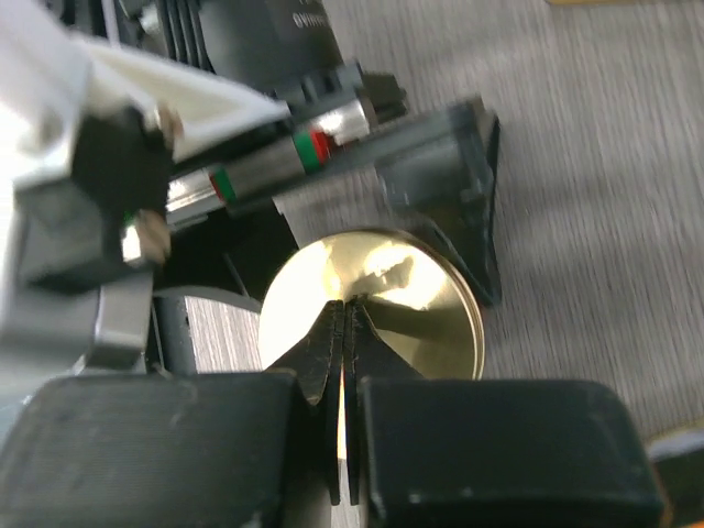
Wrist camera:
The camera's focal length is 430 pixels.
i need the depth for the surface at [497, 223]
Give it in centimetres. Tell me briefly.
The surface at [497, 223] lies at roughly 19.6 centimetres from the camera.

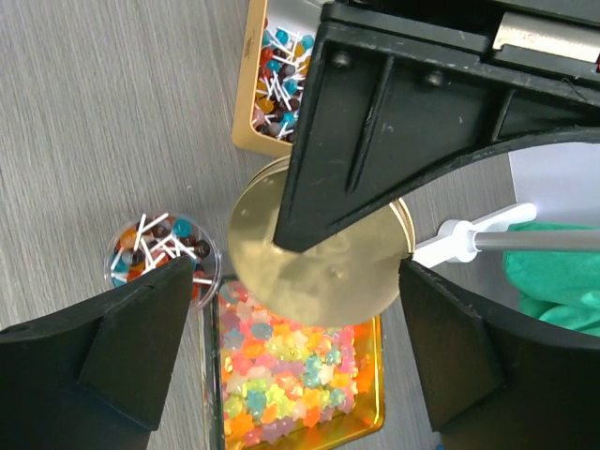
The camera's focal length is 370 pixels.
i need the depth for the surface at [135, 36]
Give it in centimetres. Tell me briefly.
The surface at [135, 36] lies at roughly 31.9 centimetres from the camera.

